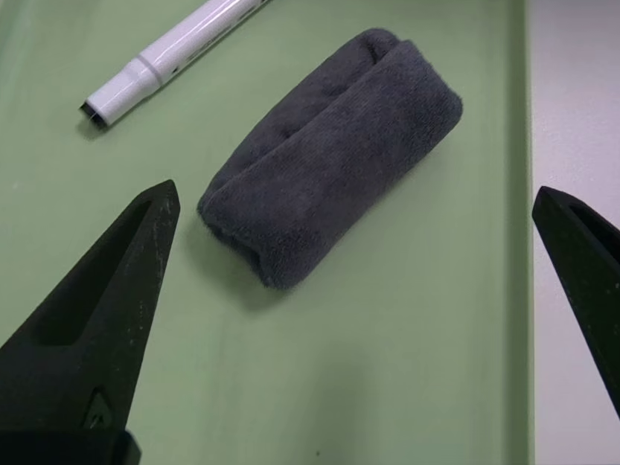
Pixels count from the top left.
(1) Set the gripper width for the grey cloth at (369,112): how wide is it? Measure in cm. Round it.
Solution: About 6 cm across.
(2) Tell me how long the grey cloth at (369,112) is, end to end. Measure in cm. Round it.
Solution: Around 11 cm, longest side.
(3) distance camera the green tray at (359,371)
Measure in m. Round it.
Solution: Estimated at 0.21 m.
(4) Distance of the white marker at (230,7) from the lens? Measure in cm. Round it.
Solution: It's about 24 cm away.
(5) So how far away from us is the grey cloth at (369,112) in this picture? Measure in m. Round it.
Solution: Approximately 0.19 m.
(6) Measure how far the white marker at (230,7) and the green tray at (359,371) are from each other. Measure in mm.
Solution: Approximately 184 mm.
